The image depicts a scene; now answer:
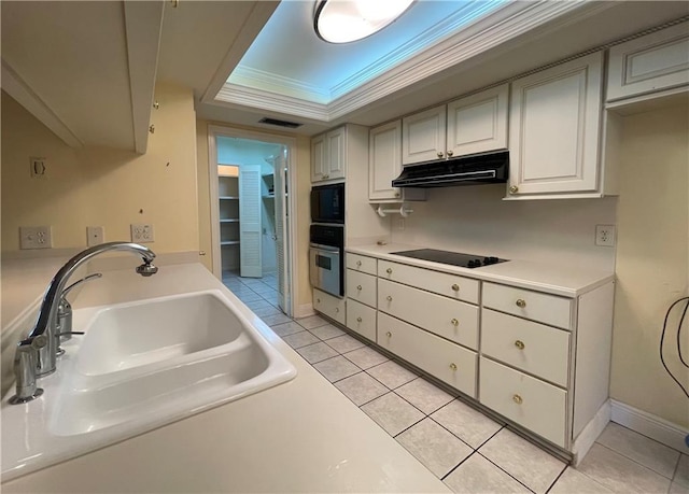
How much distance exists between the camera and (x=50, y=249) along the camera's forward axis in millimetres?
1691

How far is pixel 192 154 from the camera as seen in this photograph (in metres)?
2.09

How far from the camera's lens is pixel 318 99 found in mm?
2965

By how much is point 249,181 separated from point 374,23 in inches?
171

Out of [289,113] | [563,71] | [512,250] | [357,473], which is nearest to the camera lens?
[357,473]

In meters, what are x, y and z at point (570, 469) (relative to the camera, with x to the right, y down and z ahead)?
(1.10, 1.09, 1.52)

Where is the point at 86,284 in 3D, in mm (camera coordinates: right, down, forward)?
(-1244, 182, 1506)

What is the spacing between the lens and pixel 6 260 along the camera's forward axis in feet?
4.98

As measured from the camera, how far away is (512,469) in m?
1.52

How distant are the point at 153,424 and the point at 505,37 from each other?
2051 mm

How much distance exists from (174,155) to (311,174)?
1.69m

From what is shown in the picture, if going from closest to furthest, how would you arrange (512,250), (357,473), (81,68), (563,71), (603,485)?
(357,473) < (81,68) < (603,485) < (563,71) < (512,250)

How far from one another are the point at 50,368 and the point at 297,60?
2.43 meters

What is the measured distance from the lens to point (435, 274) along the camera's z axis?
213 cm

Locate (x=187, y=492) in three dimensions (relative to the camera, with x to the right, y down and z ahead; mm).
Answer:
(-214, 336, 427)

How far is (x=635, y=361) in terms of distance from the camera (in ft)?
5.80

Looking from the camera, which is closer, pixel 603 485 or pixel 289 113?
pixel 603 485

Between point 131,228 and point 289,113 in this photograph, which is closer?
point 131,228

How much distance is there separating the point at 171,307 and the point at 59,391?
679 mm

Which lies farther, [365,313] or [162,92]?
[365,313]

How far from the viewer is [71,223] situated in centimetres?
176

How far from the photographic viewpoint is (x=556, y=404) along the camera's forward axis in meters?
1.55

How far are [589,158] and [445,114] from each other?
3.39 ft
